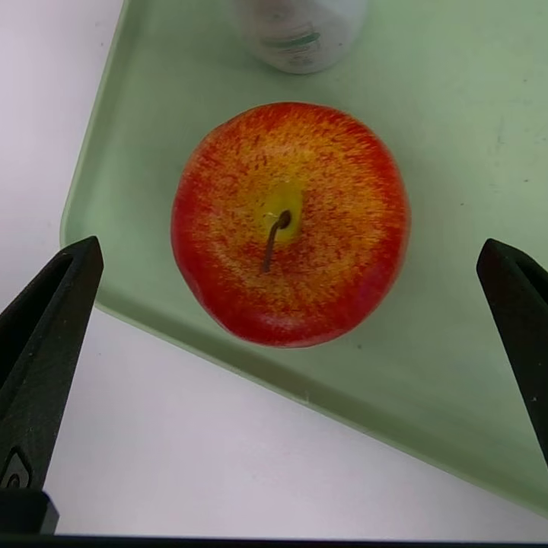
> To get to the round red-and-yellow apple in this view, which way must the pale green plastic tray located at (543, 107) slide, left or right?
Left
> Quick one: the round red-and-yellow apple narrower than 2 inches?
No
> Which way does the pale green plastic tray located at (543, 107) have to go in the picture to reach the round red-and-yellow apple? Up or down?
Down
